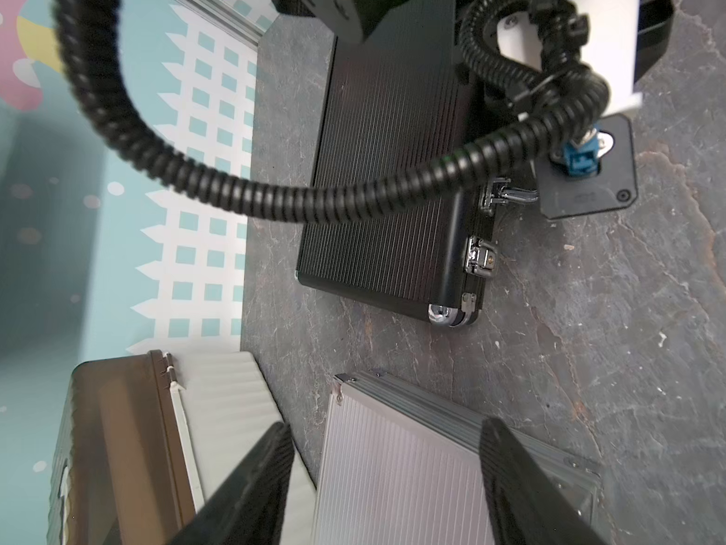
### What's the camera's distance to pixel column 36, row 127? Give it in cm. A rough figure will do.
48 cm

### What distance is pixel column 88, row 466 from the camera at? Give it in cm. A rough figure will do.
32 cm

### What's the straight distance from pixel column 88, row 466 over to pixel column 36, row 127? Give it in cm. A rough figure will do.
45 cm

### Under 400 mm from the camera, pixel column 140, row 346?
Nope

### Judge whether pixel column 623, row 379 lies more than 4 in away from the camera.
Yep

